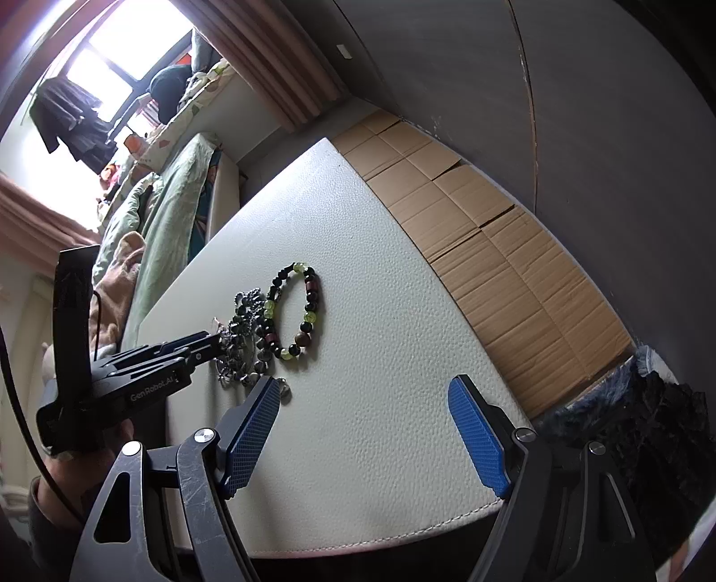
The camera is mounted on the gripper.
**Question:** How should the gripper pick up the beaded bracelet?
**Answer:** Close gently on the beads at one side of the loop and lift slowly, so the string isn't strained.

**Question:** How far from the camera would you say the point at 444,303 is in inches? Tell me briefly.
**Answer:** That's 5.4 inches.

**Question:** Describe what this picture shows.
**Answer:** Black grippers, one with blue pads, are around a pale leather-textured surface with beaded jewellery on it, in a room with a bed, curtains and a bright window.

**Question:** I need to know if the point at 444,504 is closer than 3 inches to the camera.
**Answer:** No

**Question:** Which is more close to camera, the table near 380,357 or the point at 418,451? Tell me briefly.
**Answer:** Looks like the point at 418,451.

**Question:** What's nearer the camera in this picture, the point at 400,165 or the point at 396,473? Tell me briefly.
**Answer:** The point at 396,473 is the nearer one.

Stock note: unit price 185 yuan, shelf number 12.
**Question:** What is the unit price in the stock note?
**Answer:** The unit price is 185 yuan.

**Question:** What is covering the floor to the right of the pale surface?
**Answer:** Flattened brown cardboard is covering the floor there.

